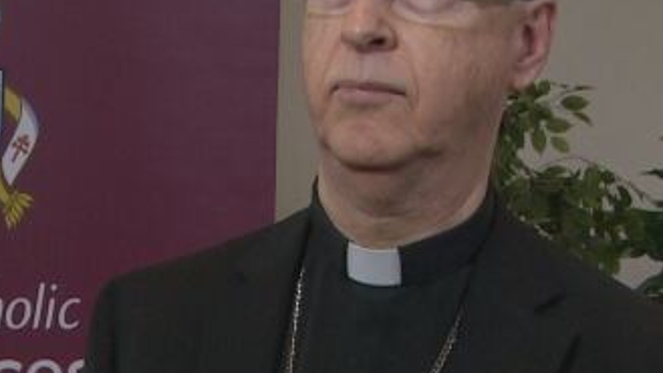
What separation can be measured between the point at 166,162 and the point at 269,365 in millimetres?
1326

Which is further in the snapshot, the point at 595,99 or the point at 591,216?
the point at 595,99

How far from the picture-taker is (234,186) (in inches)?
122

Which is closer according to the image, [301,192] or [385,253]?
[385,253]

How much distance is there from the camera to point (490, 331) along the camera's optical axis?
172 cm

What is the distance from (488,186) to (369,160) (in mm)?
171

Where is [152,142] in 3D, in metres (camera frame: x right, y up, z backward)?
(-0.26, 0.06, -3.01)

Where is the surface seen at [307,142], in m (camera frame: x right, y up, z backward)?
(-0.06, 0.11, -5.32)

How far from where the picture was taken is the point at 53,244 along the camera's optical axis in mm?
2946

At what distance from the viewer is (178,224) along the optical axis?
3049 mm

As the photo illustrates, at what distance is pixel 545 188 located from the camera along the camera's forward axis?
4.38 m

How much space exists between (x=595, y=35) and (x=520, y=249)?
3.65m

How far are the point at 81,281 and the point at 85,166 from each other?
0.17 metres

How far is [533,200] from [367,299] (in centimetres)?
261

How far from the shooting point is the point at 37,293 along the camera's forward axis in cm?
293

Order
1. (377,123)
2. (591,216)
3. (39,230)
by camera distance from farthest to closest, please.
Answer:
1. (591,216)
2. (39,230)
3. (377,123)

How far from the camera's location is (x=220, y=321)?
5.75 ft

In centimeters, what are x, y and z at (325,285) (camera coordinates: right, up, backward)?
(-1, -9, -181)

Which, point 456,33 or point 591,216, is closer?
point 456,33

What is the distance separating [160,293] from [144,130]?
126 centimetres

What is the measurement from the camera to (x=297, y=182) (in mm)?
5339

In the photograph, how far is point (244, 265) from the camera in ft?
5.91

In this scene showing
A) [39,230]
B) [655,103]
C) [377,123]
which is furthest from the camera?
[655,103]
